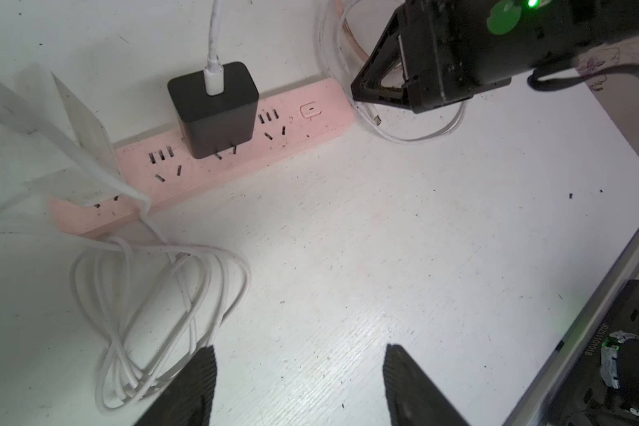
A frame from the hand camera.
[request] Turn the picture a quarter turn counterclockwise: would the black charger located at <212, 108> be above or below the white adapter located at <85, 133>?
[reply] above
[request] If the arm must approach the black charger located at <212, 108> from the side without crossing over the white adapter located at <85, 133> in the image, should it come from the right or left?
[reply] right
